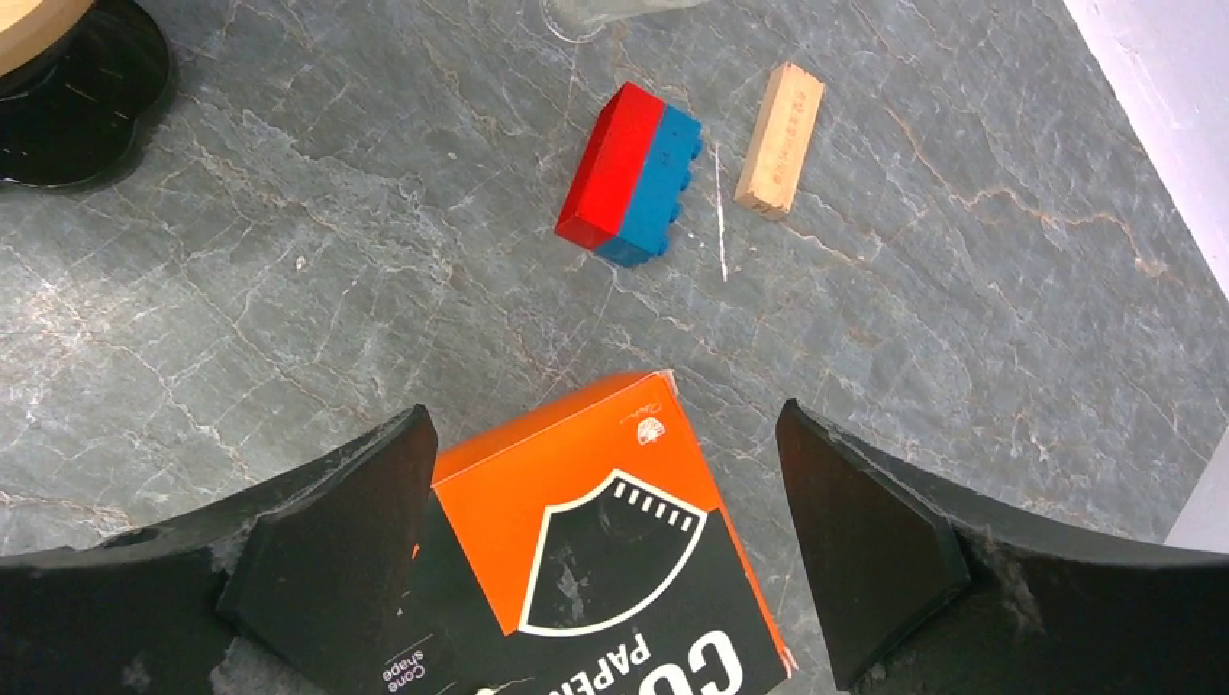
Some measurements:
Question: The wooden block at (765, 188) — how wide is it in reality?
Answer: Approximately 1.1 inches.

Question: Tell me the distance between the camera and the orange-and-black cardboard carton at (586, 590).
Answer: Approximately 8.4 inches.

Question: what is distance of the wooden block at (765, 188) to the camera
Answer: Approximately 11.8 inches.

